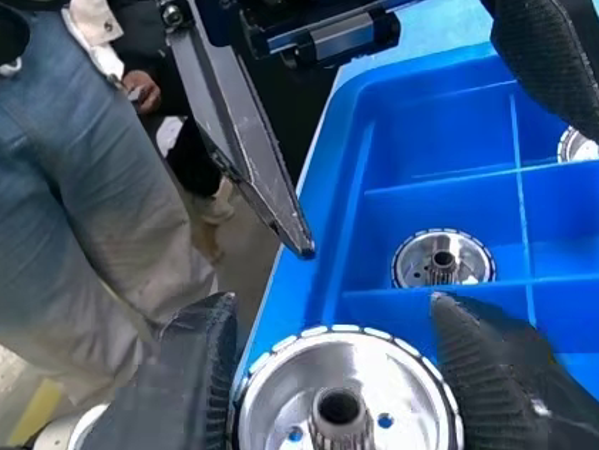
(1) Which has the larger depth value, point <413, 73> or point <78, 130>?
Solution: point <78, 130>
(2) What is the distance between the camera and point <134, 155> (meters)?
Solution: about 0.772 m
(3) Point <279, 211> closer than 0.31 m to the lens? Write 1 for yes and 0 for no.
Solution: 1
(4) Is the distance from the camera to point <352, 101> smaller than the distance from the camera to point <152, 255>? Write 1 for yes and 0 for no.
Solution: 1
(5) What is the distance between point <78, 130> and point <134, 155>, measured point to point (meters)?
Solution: about 0.106 m
